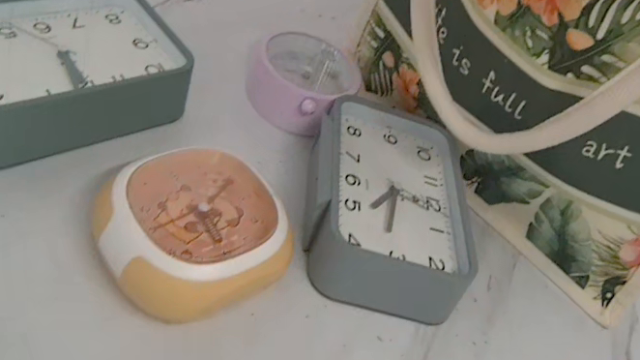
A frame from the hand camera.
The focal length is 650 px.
Determine whether the grey square clock at pixel (386, 193) is narrower than 5 inches.
yes
